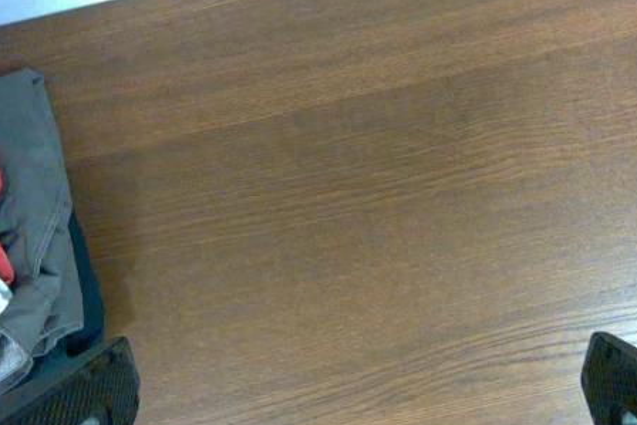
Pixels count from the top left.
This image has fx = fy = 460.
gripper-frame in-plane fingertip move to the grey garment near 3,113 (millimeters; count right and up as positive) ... -304, -34
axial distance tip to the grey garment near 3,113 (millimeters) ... 305
